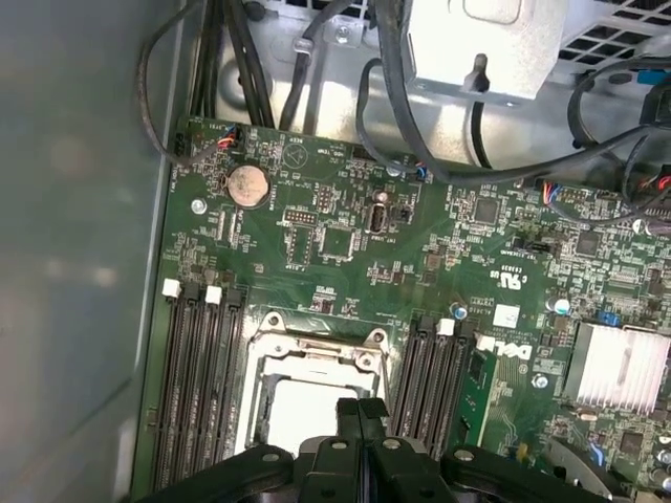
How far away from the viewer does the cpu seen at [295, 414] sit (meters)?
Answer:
Approx. 0.218 meters
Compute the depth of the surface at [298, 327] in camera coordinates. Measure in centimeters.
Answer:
Approx. 22.2 centimeters
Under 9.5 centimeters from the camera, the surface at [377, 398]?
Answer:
Nope
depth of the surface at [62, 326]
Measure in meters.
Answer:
Approx. 0.141 meters
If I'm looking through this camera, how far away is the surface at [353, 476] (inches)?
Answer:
Approx. 3.7 inches
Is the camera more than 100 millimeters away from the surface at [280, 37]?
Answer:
Yep
